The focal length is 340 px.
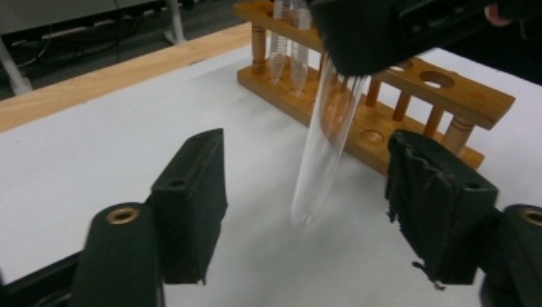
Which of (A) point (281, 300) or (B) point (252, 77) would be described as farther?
(B) point (252, 77)

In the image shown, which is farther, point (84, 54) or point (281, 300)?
point (84, 54)

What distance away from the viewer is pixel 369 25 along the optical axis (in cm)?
8.3

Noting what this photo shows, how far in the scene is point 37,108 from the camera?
0.367 metres

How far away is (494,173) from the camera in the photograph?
0.899 ft

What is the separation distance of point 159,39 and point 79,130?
1.725 meters

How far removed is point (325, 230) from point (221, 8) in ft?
7.334

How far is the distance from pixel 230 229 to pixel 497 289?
184 millimetres

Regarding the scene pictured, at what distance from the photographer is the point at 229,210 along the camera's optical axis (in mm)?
245

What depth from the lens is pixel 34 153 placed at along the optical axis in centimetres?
28.7

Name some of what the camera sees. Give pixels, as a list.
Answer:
- tube (328,134)
- wooden rack (414,97)

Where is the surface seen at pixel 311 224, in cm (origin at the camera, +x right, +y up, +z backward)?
(2.8, -5.0, -23.6)

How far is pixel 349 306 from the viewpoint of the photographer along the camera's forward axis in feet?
0.643

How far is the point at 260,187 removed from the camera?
262 millimetres

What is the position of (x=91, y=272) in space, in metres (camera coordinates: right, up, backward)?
(-0.029, -0.019, -0.055)

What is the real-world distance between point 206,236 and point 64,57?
1964 millimetres

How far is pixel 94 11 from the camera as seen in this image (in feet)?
4.915

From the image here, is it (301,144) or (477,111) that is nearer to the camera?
(477,111)
